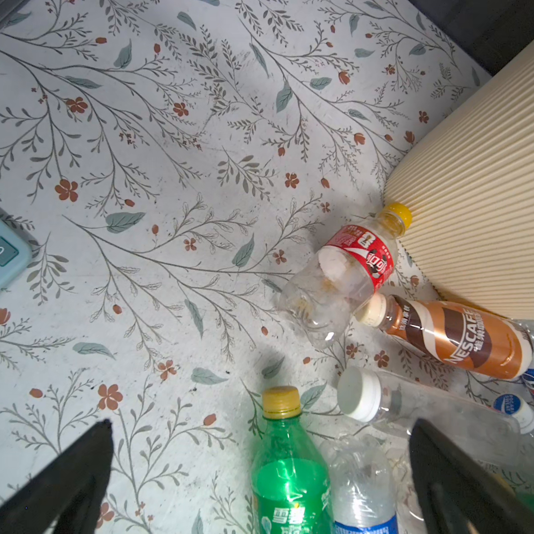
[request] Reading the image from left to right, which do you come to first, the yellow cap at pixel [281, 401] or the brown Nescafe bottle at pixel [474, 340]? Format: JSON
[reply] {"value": "the yellow cap"}
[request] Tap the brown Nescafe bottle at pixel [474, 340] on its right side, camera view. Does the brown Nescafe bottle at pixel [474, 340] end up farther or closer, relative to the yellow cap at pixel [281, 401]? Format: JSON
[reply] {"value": "closer"}
